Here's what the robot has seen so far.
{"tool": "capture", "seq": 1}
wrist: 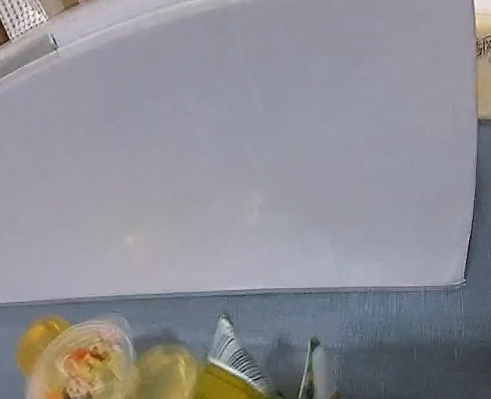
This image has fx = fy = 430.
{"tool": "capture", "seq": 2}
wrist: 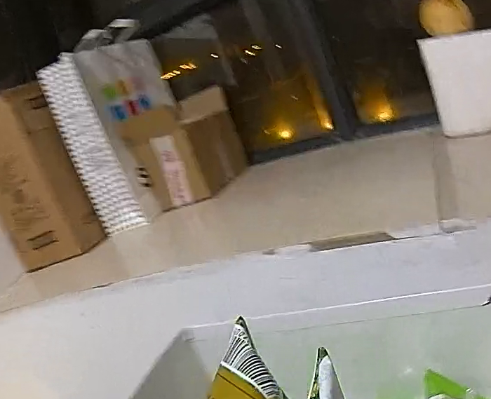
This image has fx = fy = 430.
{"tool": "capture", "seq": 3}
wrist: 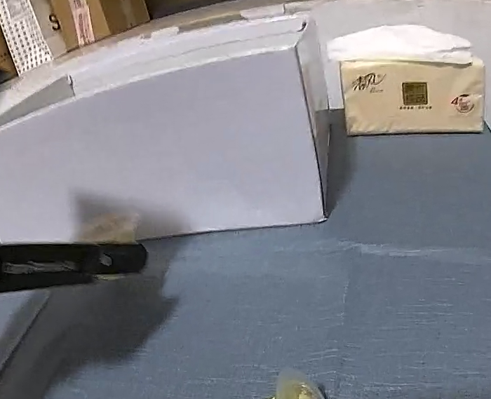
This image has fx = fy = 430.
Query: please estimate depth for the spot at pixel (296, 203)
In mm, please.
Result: 283
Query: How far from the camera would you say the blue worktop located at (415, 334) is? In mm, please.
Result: 188
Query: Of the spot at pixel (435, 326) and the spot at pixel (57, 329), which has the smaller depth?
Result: spot at pixel (435, 326)
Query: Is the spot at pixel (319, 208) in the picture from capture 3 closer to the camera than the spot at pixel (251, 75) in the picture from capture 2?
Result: Yes
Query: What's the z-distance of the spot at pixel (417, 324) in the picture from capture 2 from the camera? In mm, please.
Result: 306
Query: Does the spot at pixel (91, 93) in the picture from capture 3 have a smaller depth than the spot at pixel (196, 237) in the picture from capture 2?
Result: Yes
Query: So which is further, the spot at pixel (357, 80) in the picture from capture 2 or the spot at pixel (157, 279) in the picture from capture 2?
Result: spot at pixel (357, 80) in the picture from capture 2
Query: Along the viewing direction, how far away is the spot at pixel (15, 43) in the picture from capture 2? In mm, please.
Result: 1075
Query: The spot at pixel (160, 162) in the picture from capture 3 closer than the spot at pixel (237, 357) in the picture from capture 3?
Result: No
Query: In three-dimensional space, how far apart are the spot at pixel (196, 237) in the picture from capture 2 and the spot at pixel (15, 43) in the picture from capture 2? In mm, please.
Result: 914
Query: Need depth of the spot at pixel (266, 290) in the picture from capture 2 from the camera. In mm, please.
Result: 488
